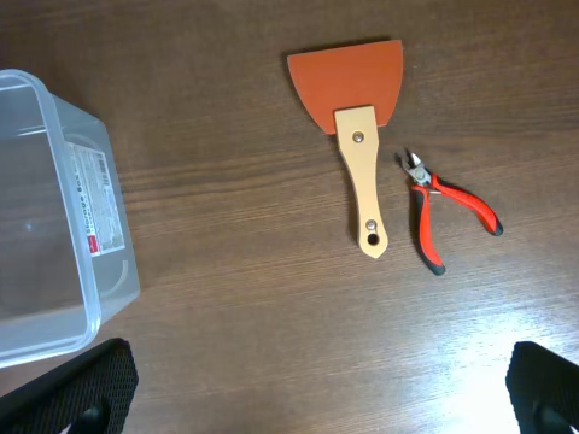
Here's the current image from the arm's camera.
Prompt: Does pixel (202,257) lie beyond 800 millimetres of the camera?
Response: no

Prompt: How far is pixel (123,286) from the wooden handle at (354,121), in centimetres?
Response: Somewhere around 23.4 centimetres.

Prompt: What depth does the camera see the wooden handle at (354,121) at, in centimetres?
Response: Its depth is about 33.1 centimetres.

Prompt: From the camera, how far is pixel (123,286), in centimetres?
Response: 32.7 centimetres, roughly.

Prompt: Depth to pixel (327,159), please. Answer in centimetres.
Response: Maybe 34.9 centimetres.

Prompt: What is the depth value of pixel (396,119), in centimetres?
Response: Roughly 34.5 centimetres.

